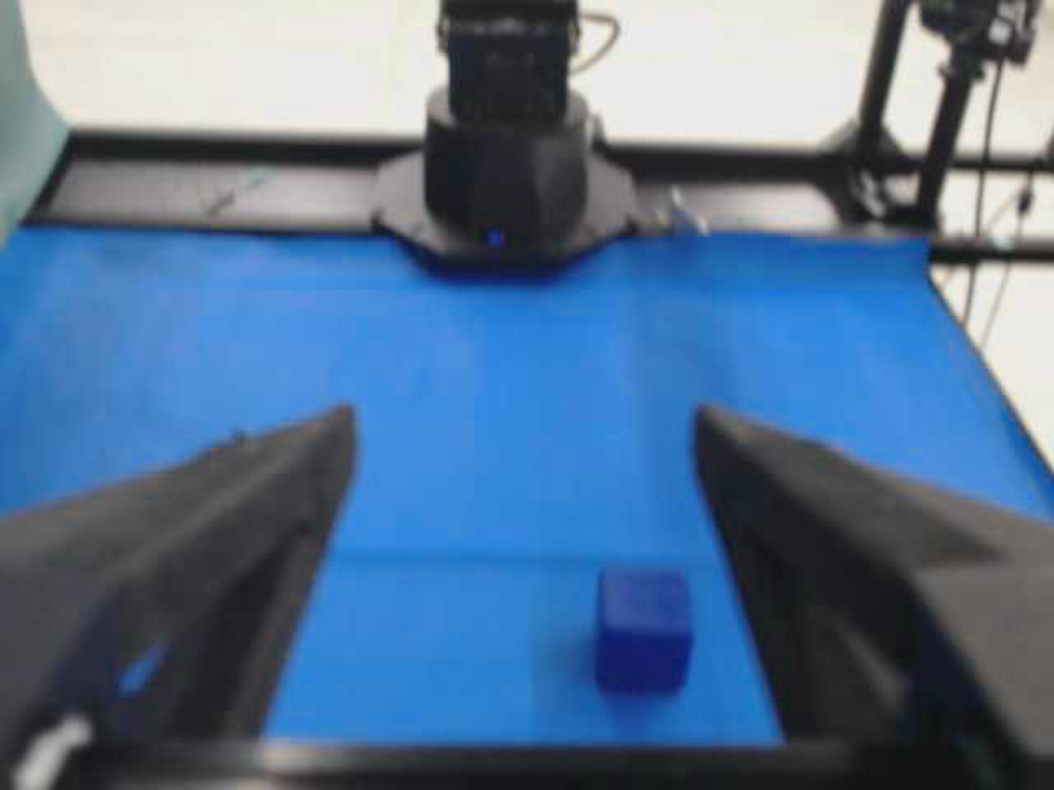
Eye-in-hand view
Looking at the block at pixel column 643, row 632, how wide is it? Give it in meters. 0.039 m.
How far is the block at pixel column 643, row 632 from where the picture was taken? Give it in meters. 0.441 m.
